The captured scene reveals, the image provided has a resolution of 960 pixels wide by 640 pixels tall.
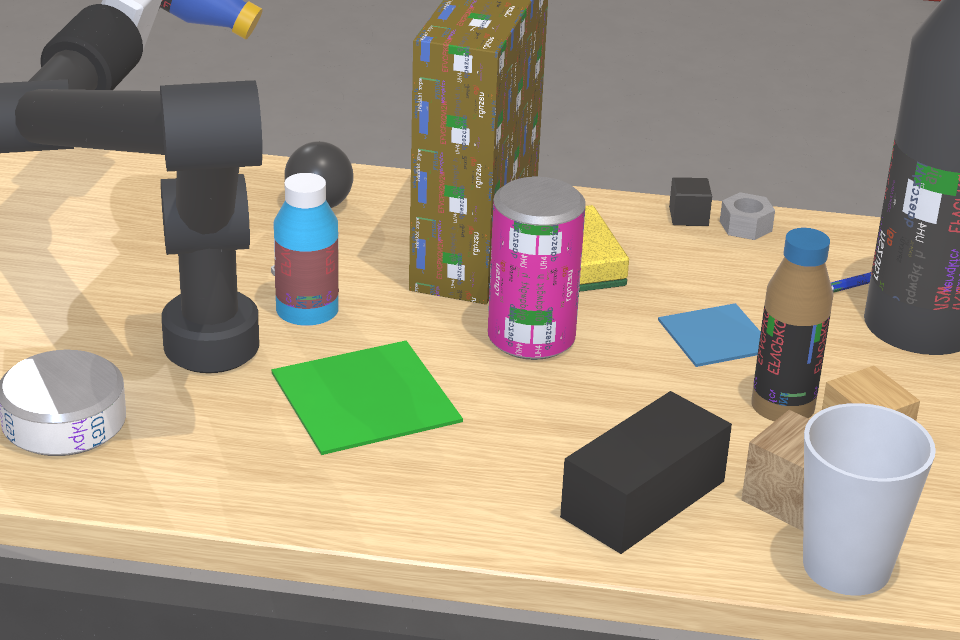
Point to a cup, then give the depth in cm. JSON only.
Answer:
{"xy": [857, 507], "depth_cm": 115.5}

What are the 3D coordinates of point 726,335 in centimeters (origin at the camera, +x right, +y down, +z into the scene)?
(18.6, 1.2, 144.2)

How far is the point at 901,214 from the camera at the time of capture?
54.80 inches

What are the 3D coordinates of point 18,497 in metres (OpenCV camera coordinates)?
(-0.303, 0.117, 1.256)

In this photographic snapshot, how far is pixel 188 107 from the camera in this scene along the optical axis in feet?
3.773

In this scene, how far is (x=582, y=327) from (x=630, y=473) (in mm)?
247

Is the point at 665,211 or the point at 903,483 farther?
the point at 665,211

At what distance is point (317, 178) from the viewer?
1405 mm

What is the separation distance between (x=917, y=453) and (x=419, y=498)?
0.324 m

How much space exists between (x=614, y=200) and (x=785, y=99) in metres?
2.159

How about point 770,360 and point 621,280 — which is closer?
point 770,360

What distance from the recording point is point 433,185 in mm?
1427

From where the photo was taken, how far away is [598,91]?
3.696 meters

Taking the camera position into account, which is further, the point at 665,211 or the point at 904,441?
the point at 665,211

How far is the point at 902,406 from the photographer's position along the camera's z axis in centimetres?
130.9

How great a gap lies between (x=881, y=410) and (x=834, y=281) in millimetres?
315

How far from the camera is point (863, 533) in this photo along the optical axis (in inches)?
45.98

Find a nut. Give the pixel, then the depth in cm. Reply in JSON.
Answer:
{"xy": [747, 216], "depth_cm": 155.9}

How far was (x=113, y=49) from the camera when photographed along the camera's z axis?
1.500 meters
